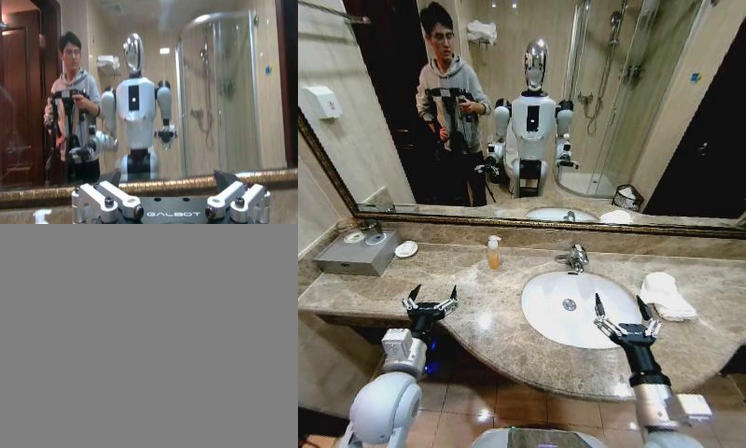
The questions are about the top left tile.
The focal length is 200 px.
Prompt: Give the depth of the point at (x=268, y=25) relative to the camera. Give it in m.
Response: 1.64 m

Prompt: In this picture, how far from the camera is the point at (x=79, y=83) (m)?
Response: 1.58 m

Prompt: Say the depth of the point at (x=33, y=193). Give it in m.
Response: 0.58 m

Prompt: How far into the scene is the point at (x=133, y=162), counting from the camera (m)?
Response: 1.20 m

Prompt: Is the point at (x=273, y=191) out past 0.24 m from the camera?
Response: yes

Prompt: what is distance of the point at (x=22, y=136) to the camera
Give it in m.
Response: 1.77 m

